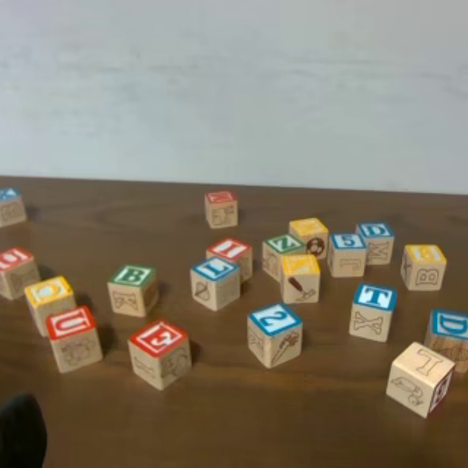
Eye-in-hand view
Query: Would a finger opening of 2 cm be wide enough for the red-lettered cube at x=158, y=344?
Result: nope
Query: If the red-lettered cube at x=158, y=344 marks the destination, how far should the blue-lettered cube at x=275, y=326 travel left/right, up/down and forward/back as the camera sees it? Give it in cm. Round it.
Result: left: 8 cm, down: 1 cm, back: 2 cm
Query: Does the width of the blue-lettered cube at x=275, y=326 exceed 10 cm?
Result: nope
